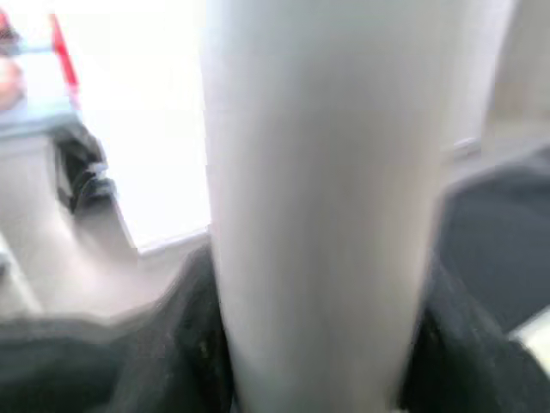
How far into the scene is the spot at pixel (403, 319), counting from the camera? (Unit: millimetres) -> ~57 mm.
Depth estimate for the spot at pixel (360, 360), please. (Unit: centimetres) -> ~5.6 cm.
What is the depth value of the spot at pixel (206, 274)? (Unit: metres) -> ~0.068 m.
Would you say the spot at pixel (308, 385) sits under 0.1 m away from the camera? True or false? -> True.
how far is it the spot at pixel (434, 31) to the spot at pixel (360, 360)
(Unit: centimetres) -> ~4.9 cm.
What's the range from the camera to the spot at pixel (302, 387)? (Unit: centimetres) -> ~5.8 cm.
